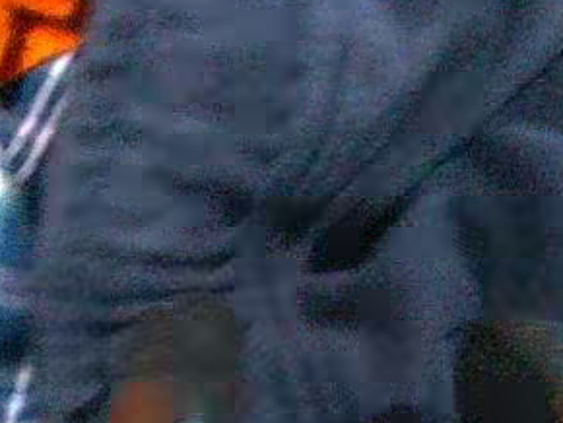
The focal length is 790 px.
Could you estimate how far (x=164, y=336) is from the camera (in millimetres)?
89

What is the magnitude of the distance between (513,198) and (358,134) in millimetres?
29

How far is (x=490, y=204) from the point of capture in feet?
0.417

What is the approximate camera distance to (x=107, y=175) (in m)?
0.110

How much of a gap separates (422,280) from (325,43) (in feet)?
0.126

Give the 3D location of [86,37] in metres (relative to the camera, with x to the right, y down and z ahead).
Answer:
(-0.027, -0.024, 0.113)

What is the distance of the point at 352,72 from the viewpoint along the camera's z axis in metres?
0.117

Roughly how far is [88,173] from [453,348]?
0.060 m

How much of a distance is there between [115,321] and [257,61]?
0.137ft

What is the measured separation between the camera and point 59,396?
10.6 centimetres

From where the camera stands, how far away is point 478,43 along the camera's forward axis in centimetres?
12.4

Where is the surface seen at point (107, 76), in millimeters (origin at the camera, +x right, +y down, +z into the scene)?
(-24, -19, 112)

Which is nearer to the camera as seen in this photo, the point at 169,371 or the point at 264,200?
the point at 169,371

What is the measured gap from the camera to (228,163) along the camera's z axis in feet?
0.369

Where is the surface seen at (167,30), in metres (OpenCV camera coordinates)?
(-0.016, -0.025, 0.113)

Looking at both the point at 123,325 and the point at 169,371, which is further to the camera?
the point at 123,325

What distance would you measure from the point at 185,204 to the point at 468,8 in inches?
2.12

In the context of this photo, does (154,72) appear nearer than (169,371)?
No

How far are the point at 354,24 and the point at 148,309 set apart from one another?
5.2 centimetres

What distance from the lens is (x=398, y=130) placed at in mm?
123

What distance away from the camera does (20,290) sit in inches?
4.40
